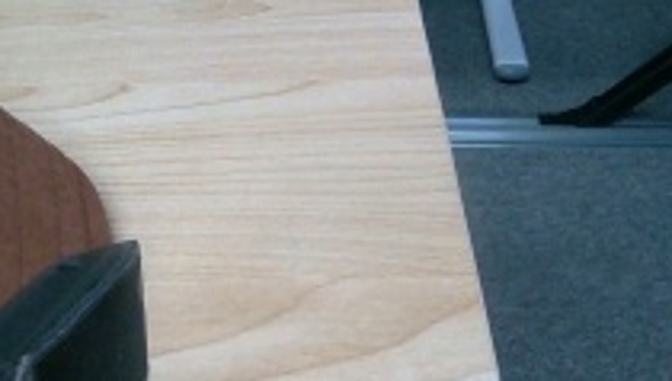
[request] Can you see the grey floor? Format: JSON
[reply] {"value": true}
[request] If you stretched a string from point (465, 33) straight to point (574, 94), how long would it be (metres)? A rough figure will do. Format: JSON
[reply] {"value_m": 0.3}
